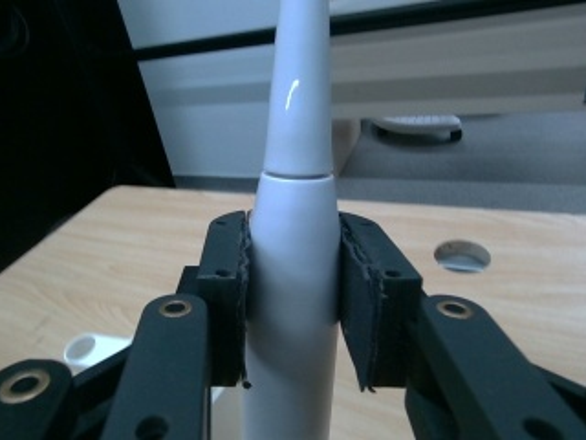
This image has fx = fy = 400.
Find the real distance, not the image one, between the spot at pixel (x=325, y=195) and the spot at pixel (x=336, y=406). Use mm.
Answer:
249
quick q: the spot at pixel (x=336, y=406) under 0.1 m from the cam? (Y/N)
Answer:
N.
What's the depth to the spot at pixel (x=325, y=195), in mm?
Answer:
90
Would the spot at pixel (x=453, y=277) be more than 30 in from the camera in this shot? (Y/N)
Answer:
N.
